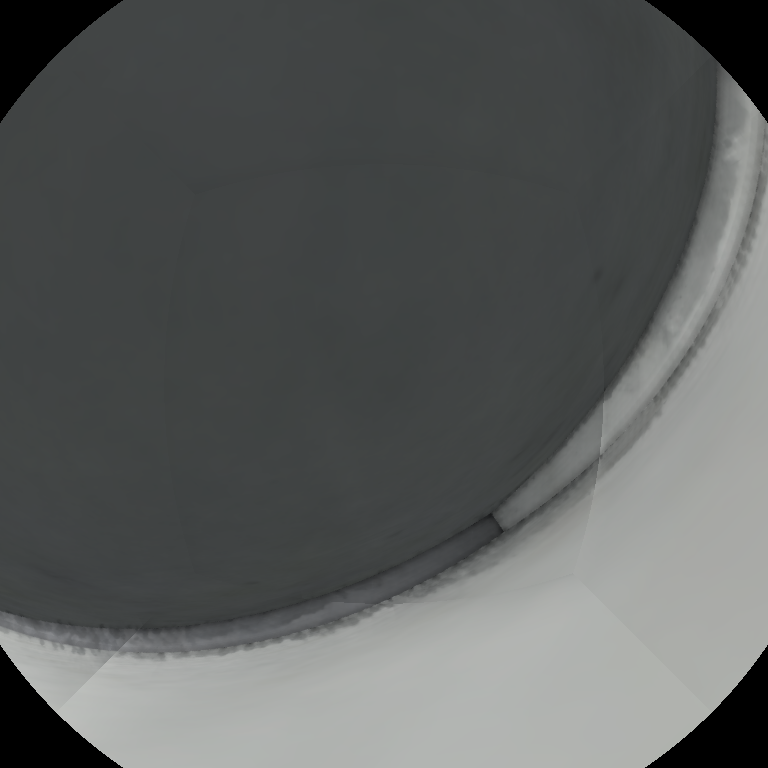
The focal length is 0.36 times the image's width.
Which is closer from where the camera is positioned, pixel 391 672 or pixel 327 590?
pixel 391 672

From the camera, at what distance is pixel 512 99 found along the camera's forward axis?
0.069m

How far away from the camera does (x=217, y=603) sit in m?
0.465

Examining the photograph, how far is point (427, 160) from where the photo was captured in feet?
0.277

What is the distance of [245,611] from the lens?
72.7 cm

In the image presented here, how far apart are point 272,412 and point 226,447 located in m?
0.038

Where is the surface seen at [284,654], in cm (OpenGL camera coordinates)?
(-13.1, -35.5, -22.7)

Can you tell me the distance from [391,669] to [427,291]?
0.184 metres

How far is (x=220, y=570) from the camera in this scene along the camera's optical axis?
28.5cm

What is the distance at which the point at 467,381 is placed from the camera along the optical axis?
0.696ft

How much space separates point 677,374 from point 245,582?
2.958 feet

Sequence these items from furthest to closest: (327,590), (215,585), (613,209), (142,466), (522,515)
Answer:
(522,515) → (327,590) → (215,585) → (613,209) → (142,466)

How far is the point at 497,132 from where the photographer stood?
0.269ft

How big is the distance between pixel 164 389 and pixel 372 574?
127.7cm

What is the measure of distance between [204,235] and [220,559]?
0.353 meters

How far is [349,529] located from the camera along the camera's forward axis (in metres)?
0.351

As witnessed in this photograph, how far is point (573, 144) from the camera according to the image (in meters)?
0.094

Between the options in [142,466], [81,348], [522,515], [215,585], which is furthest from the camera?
[522,515]

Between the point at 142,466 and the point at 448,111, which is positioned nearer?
the point at 448,111

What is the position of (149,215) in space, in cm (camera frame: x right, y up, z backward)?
(-7.5, 5.4, -5.5)

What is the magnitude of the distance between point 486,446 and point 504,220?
1.009ft

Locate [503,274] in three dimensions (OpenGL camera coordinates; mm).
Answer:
(71, 65, -148)

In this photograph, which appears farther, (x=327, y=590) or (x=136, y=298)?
(x=327, y=590)
